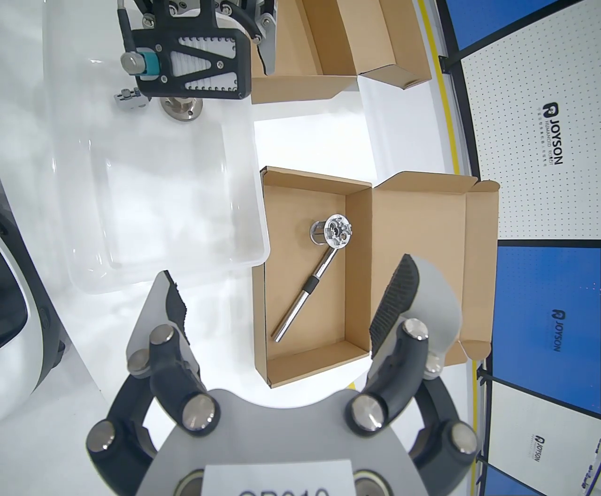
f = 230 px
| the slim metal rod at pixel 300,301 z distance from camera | 0.404 meters |
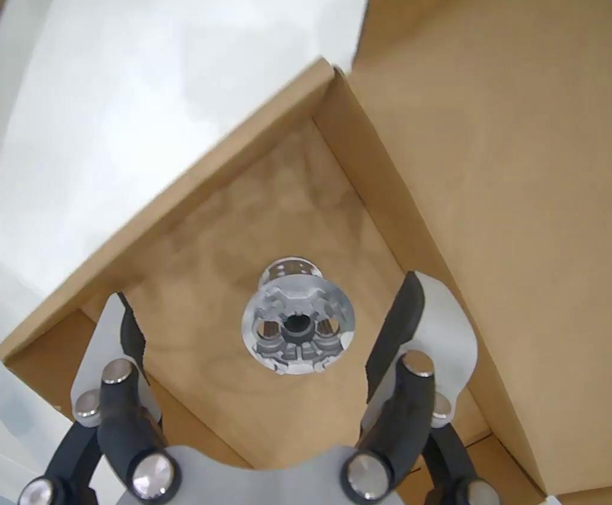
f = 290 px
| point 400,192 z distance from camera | 0.121 meters |
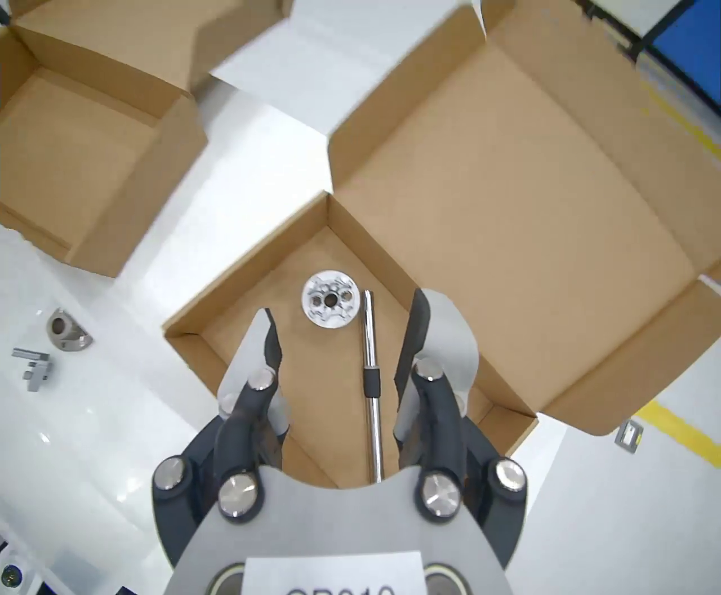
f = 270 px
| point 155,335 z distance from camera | 0.303 meters |
